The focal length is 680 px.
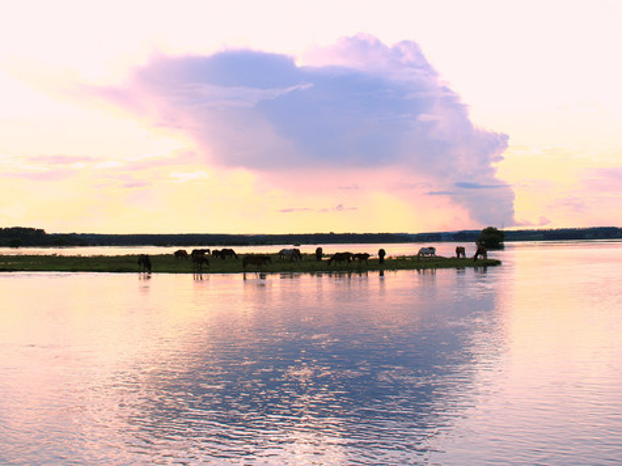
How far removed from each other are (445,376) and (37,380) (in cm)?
1058

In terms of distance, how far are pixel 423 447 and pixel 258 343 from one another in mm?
11289

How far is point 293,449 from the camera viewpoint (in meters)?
11.6

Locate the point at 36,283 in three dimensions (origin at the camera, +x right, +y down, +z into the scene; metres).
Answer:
(-21.21, 3.90, 51.03)

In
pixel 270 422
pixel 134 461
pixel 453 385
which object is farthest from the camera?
pixel 453 385

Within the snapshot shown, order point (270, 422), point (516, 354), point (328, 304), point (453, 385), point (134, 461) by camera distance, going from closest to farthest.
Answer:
point (134, 461)
point (270, 422)
point (453, 385)
point (516, 354)
point (328, 304)

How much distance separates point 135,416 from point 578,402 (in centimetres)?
948

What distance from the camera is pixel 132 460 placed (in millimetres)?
11110

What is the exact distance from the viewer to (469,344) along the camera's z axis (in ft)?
73.9

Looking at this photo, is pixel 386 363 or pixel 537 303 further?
pixel 537 303

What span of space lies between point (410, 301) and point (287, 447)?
993 inches

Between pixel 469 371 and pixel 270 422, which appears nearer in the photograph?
pixel 270 422

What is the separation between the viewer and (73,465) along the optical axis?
10940 mm

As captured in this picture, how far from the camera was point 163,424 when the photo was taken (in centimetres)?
1308

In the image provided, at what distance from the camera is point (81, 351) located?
842 inches

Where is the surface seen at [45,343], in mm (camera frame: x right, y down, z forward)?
(-9212, 3841, 22953)

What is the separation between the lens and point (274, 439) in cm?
1211

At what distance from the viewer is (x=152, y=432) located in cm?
1259

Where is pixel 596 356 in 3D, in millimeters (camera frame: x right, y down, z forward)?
(8436, 3667, 20506)

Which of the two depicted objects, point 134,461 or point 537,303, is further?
point 537,303

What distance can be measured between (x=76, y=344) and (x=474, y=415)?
46.8 ft

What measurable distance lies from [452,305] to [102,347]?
61.3 feet

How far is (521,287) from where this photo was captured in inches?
1855
